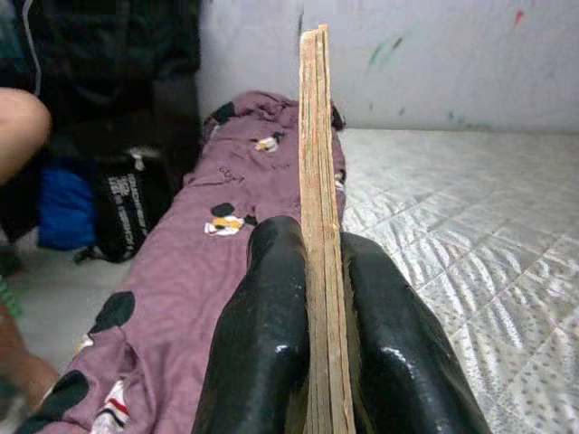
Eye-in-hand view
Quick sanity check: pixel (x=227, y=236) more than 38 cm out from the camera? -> yes
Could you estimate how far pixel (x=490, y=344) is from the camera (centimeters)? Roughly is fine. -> Roughly 55 cm.
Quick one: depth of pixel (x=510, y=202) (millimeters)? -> Looks like 926 mm.
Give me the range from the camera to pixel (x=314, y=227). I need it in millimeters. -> Its depth is about 91 mm.
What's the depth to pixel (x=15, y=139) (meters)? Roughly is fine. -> The depth is 0.78 m.
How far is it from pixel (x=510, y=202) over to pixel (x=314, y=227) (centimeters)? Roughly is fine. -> I get 100 cm.
